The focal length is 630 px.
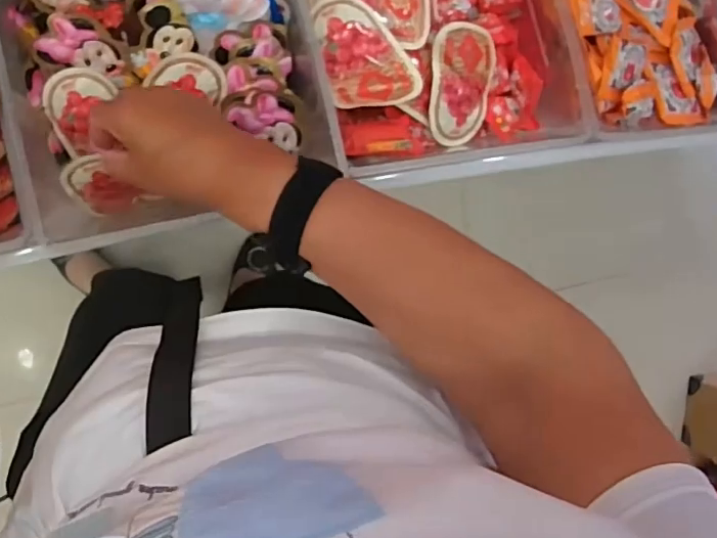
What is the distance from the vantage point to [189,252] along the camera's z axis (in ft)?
4.973

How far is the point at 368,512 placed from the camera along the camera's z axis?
19.8 centimetres

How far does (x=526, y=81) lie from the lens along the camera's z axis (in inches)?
23.29

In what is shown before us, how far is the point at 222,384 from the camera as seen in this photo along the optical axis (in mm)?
335

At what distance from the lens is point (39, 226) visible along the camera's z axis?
17.47 inches

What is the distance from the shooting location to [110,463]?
0.310 metres

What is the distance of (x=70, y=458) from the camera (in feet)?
1.047

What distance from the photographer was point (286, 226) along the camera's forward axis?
0.363 m
